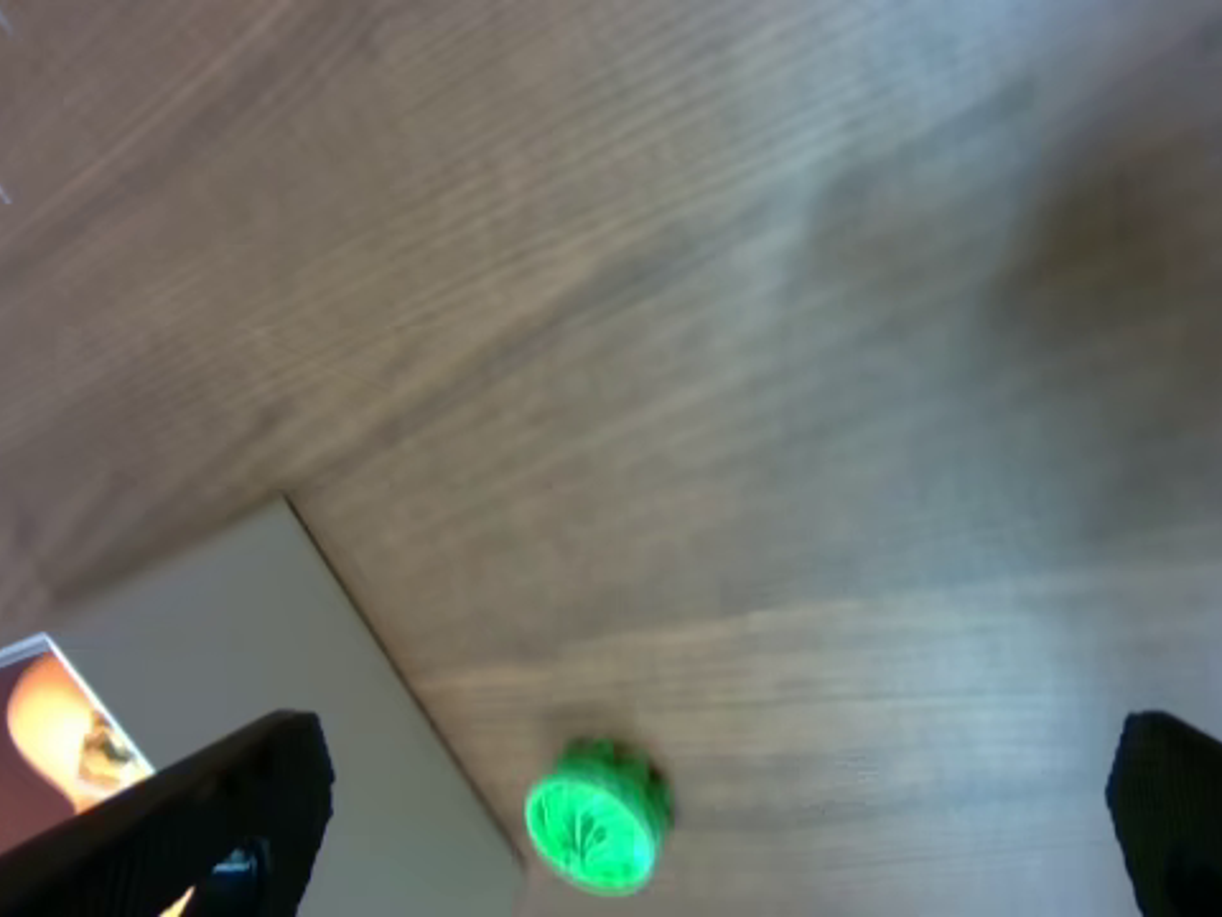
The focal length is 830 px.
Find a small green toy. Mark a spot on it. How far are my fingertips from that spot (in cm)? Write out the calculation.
Where the fingertips would meet: pixel (705, 759), depth: about 9.5 cm
Small green toy: pixel (599, 806), depth: about 29.3 cm
Ahead = object depth - fingertip depth = 29.3 - 9.5 = 19.8 cm
Right of the fingertips: about -3.8 cm
Down from the fingertips: about 9.0 cm
Distance = sqrt(ahead^2 + right^2 + down^2) = sqrt(19.8^2 + (-3.8)^2 + 9.0^2) = 22.1 cm
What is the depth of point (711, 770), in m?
0.295
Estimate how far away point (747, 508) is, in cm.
24.7
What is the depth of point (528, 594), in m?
0.292
